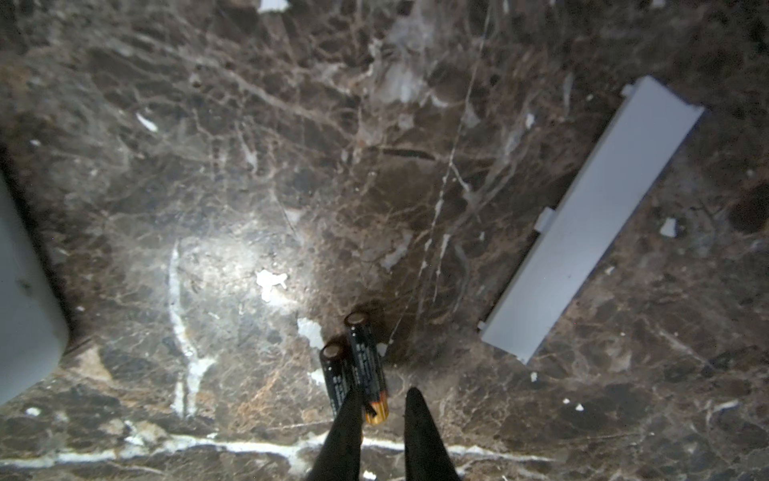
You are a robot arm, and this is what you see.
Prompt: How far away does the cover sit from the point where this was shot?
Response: 3.7 inches

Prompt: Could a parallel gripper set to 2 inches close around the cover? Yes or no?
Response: yes

